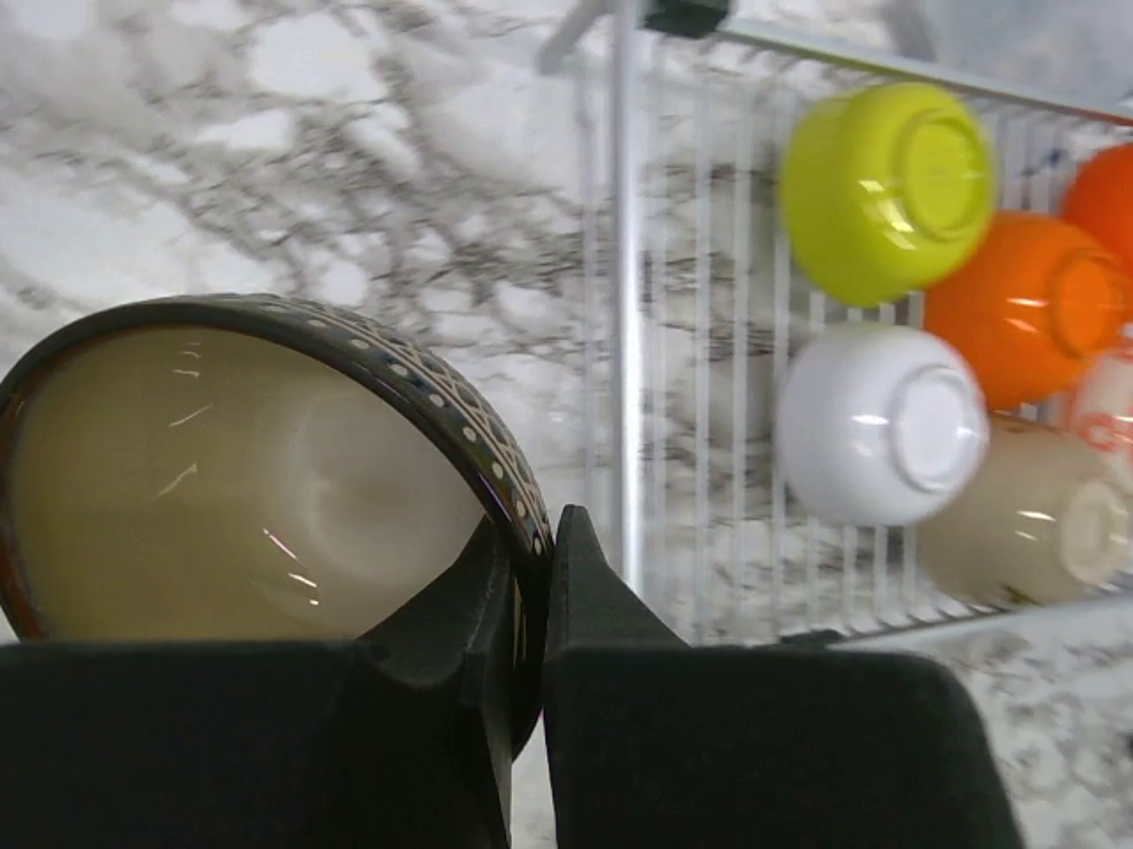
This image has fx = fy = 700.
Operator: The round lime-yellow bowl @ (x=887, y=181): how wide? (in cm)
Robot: roughly 10.2 centimeters
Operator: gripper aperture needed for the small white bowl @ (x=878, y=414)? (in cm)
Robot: My estimate is 10.3 centimeters.
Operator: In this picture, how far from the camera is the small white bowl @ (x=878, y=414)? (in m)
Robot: About 0.320 meters from the camera.
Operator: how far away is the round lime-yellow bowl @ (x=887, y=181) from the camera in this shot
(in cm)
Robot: Roughly 31.2 centimeters.
